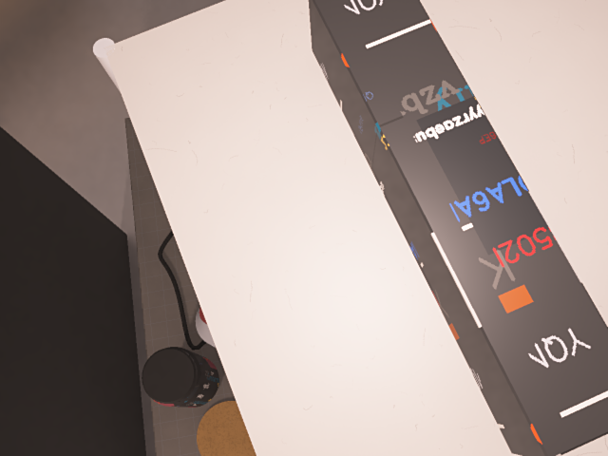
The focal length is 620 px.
Q: What's the depth of the jar @ (180, 378) in this frame?
A: 77.6 cm
Q: Say the depth of the spot at pixel (308, 257).
A: 28.1 cm
Q: Estimate depth: the spot at pixel (181, 263).
A: 97.8 cm
Q: Depth check: is the spot at pixel (361, 85) in front of the spot at pixel (165, 266) from the camera's point of view? Reply YES or NO.
A: YES
Q: Depth to the spot at pixel (296, 261), please.
A: 28.1 cm
Q: Tell me how far into the scene the spot at pixel (488, 404) sits, measured from the camera.
A: 25.6 cm
